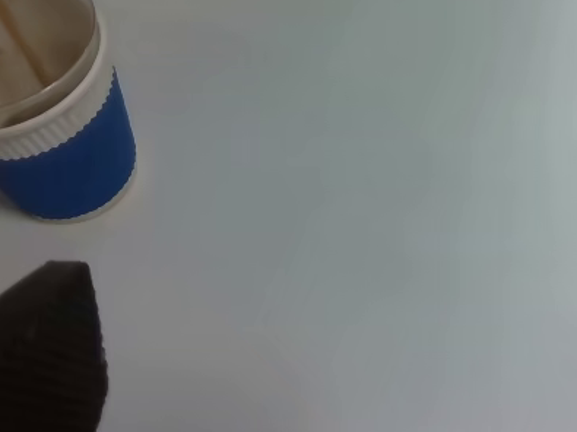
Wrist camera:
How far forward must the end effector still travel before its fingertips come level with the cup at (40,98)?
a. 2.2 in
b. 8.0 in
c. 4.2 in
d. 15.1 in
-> b.
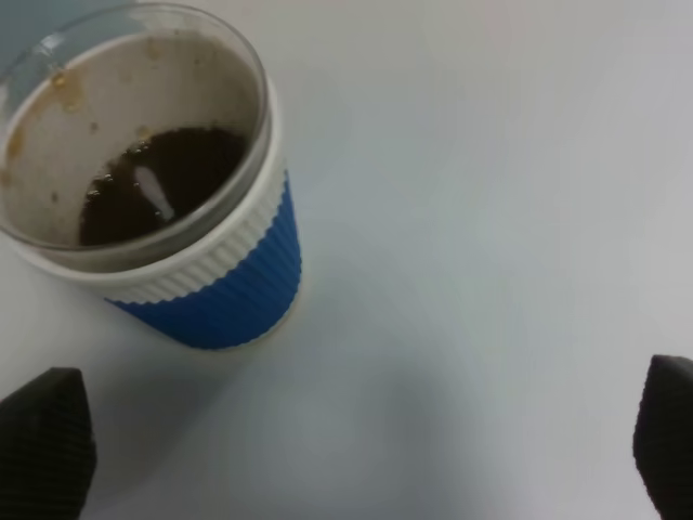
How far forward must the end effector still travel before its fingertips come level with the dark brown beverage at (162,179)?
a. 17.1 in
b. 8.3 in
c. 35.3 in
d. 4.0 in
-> d.
